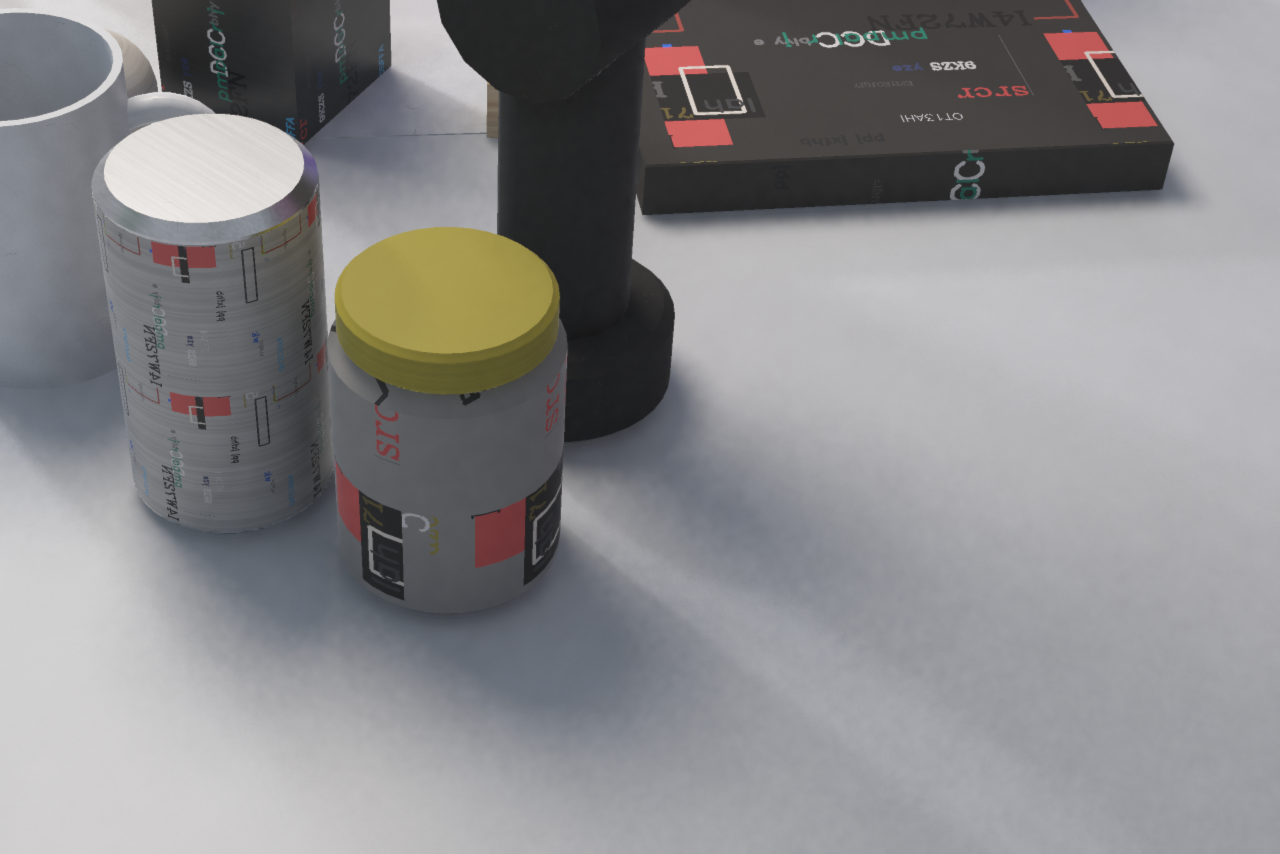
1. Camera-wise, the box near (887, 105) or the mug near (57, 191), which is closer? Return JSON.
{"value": "mug"}
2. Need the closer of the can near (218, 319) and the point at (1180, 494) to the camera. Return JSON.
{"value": "can near (218, 319)"}
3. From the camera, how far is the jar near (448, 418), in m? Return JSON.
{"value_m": 0.578}
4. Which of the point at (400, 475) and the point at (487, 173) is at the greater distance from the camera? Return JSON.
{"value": "point at (487, 173)"}
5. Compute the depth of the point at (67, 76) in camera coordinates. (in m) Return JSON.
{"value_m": 0.708}
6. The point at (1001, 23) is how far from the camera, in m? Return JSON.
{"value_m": 0.892}
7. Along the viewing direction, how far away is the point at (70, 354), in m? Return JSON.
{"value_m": 0.703}
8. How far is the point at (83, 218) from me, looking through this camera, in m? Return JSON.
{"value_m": 0.674}
